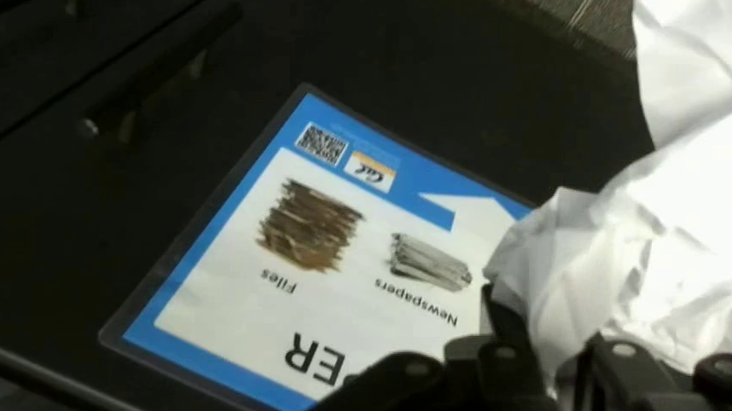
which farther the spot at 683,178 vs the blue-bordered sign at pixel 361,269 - the blue-bordered sign at pixel 361,269
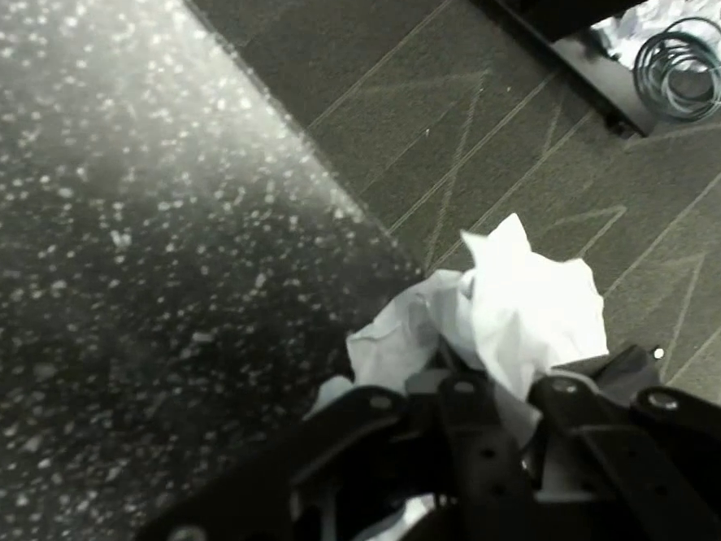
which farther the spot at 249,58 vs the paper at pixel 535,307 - the spot at 249,58
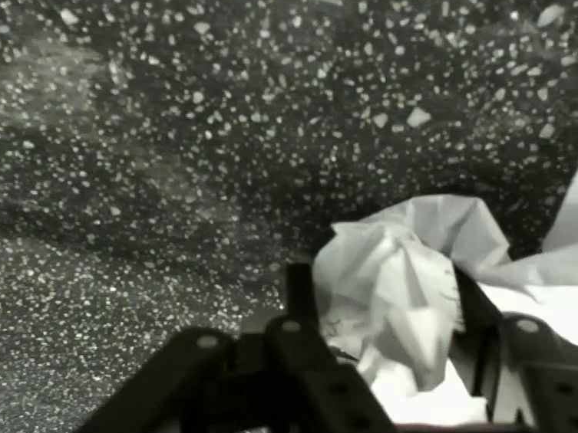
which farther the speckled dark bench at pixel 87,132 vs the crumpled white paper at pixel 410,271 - the speckled dark bench
